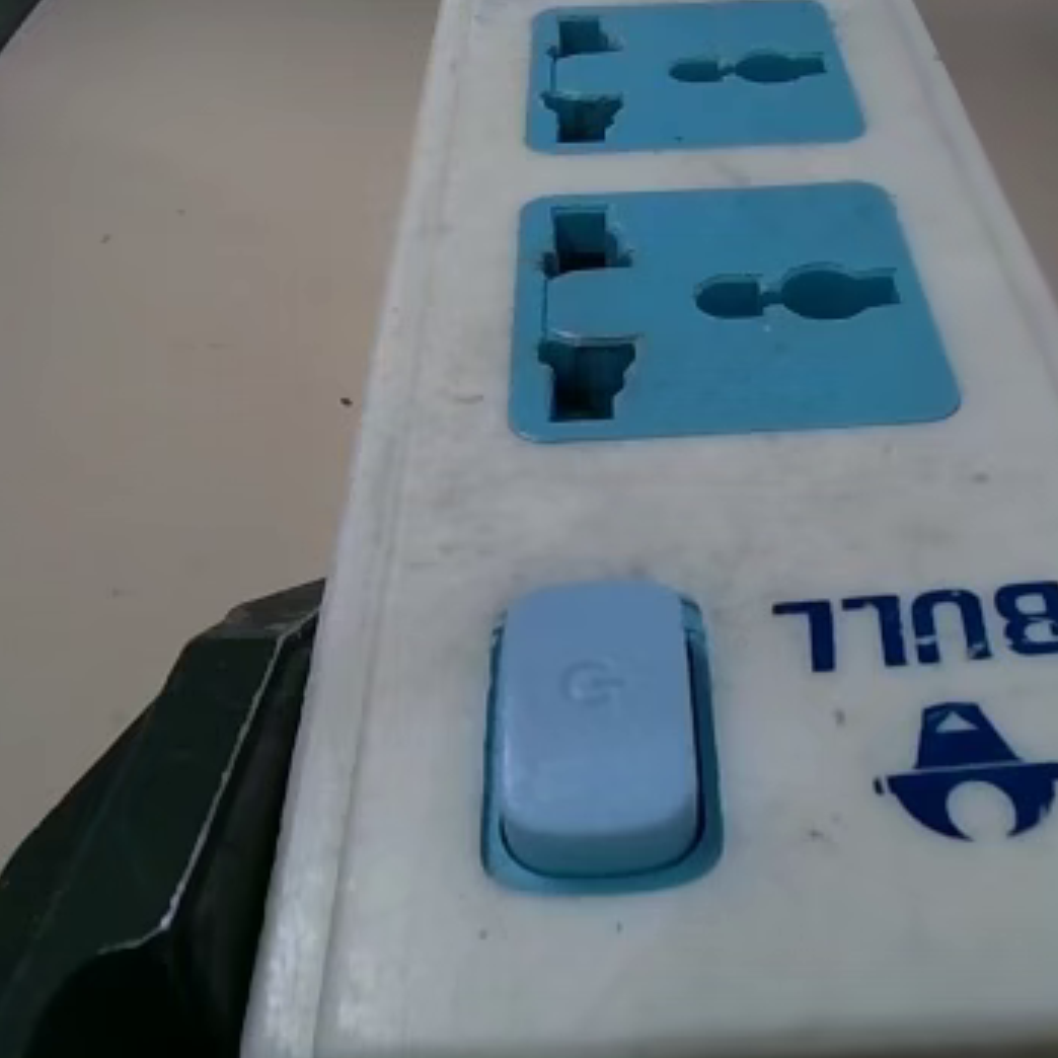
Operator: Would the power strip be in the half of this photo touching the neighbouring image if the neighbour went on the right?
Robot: yes
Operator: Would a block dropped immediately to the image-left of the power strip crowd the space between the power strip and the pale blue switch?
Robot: yes
